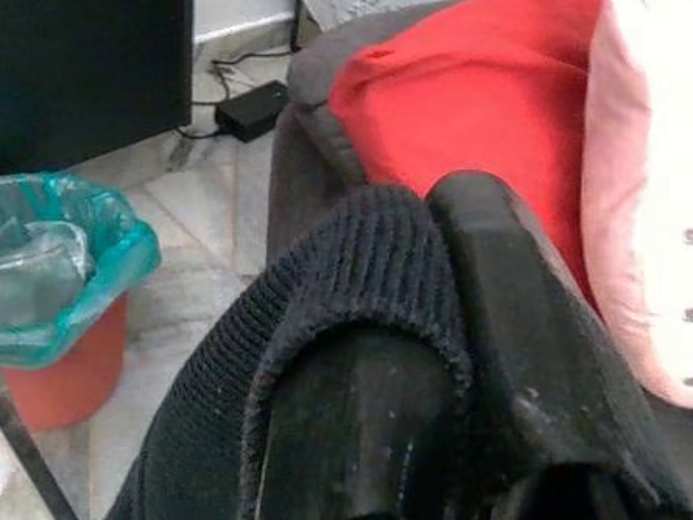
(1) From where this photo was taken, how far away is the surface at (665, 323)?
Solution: roughly 397 mm
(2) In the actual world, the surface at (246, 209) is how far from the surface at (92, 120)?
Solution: roughly 372 mm
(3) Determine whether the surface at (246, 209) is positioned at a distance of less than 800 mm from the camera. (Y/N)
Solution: N
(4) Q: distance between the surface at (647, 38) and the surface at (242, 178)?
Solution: roughly 918 mm
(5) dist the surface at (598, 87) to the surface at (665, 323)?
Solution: roughly 157 mm
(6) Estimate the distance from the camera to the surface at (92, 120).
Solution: roughly 825 mm
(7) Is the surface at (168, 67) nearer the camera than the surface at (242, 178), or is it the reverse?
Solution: the surface at (168, 67)
